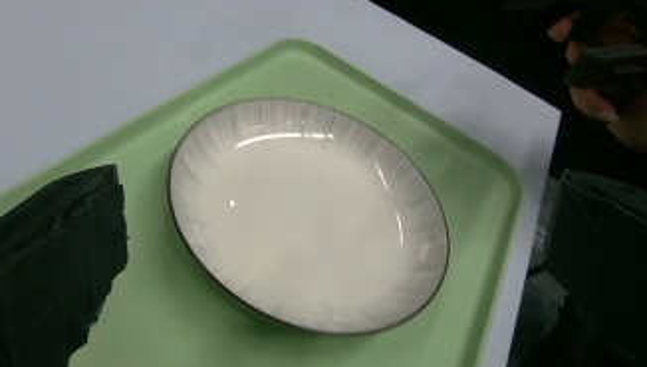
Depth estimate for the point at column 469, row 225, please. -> Roughly 352 millimeters.
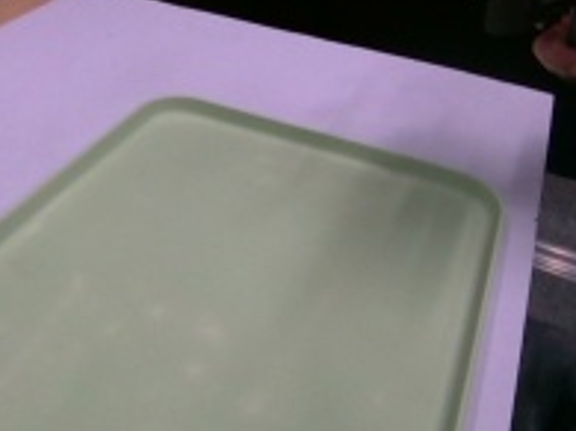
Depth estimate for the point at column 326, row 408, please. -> Roughly 300 millimeters.
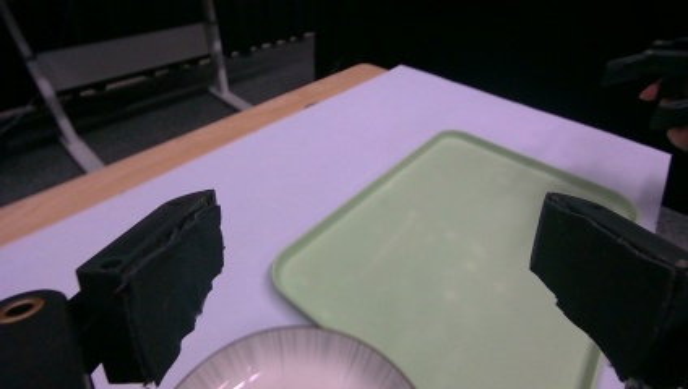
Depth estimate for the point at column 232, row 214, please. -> Roughly 393 millimeters.
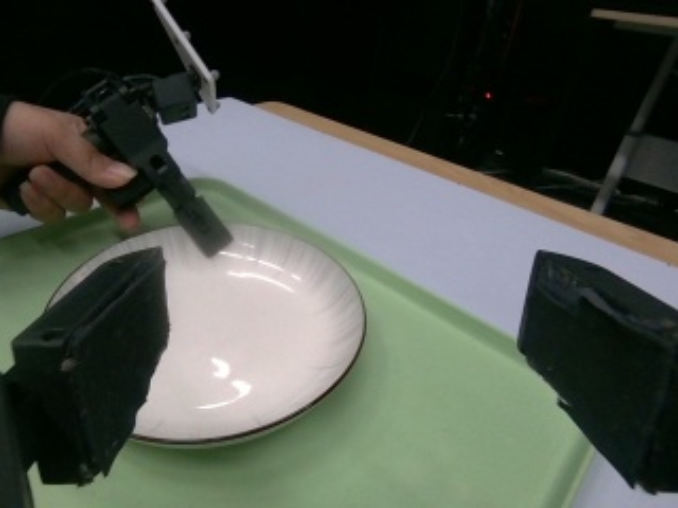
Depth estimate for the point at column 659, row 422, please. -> Roughly 65 millimeters.
